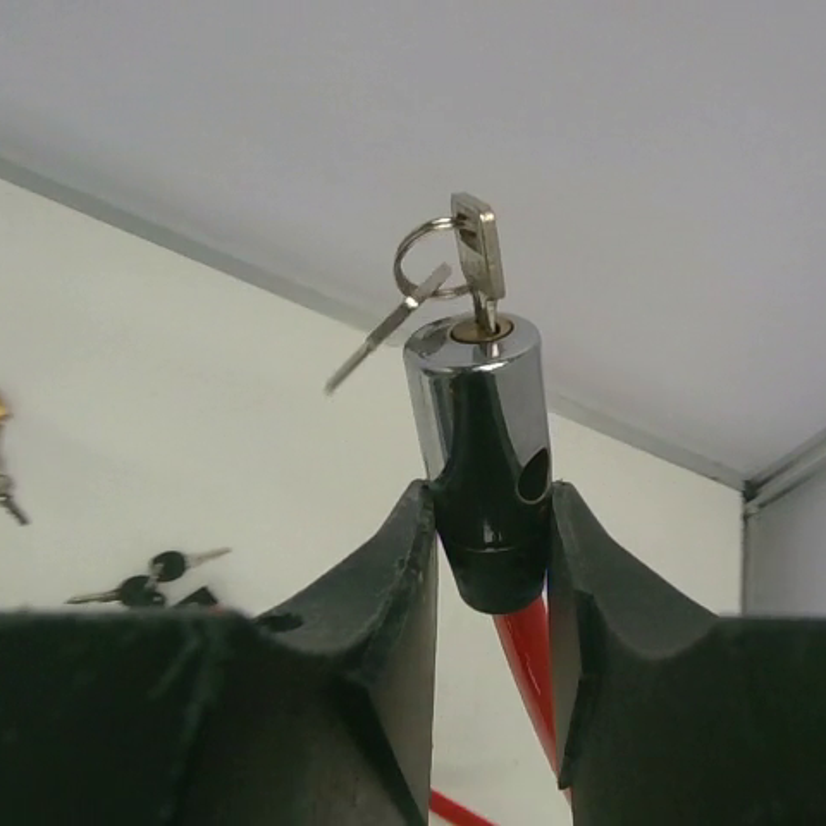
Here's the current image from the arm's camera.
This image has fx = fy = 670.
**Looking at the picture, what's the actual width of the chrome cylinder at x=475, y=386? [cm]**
2.3 cm

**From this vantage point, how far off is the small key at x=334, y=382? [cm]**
59.5 cm

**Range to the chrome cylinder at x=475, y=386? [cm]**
11.4 cm

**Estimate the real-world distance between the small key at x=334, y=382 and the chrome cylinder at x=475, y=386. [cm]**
50.3 cm

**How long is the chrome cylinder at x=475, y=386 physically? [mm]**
63 mm

